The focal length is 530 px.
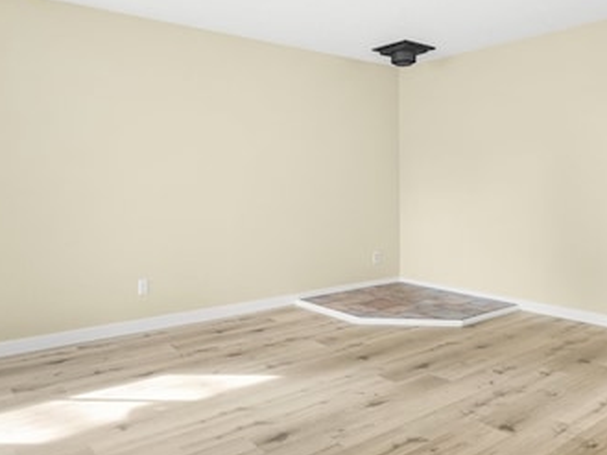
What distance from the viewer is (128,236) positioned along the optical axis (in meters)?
4.13

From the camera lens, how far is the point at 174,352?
3.73 m

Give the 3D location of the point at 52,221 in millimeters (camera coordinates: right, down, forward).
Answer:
(-1772, -54, 3792)

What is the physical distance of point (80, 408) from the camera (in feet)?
9.41

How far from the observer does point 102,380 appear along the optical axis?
3.24 meters

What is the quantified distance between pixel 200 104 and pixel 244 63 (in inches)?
23.3

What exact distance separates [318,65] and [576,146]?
97.3 inches

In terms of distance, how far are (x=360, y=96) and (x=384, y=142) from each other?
597mm

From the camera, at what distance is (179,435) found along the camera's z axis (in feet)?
8.42

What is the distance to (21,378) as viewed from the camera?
3281 millimetres

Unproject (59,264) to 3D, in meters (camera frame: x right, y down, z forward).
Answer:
(-1.73, 0.25, 3.84)

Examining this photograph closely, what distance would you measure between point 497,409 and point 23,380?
2.68 meters

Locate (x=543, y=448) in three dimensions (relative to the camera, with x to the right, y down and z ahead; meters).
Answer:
(1.05, 0.96, 2.39)

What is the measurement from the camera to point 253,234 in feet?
15.8

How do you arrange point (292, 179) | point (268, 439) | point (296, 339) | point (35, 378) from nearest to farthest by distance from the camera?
point (268, 439) < point (35, 378) < point (296, 339) < point (292, 179)

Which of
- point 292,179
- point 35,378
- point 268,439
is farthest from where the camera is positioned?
point 292,179

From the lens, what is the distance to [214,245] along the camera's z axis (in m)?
4.57

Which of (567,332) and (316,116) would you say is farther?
(316,116)

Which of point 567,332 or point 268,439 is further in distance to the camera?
point 567,332

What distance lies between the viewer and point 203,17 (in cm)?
405

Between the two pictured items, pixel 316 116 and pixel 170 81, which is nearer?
pixel 170 81

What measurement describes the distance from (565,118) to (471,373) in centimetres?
244

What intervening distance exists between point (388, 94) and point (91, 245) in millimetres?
3470
